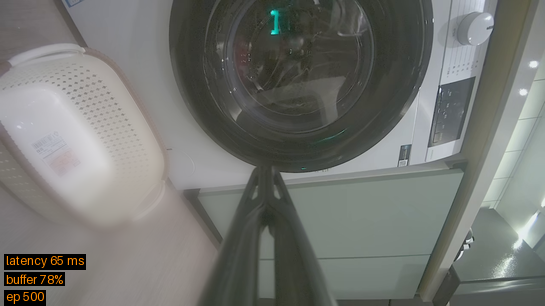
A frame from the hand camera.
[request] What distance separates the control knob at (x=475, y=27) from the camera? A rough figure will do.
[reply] Somewhere near 0.35m.
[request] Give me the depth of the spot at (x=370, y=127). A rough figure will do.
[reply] Approximately 0.45m.
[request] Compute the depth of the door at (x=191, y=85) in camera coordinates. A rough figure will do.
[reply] Estimated at 0.44m.
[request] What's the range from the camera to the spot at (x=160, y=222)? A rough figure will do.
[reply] Its depth is about 0.65m.
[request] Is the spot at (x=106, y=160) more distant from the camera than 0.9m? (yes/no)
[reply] No
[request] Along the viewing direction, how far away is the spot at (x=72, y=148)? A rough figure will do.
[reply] Somewhere near 0.42m.
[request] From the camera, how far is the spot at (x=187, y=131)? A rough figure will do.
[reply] That's 0.55m.
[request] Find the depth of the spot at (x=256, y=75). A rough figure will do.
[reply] Approximately 0.48m.
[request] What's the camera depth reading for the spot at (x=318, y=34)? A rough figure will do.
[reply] Its depth is about 0.41m.
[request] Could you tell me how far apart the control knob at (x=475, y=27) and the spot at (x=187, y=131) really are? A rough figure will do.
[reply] They're about 0.64m apart.
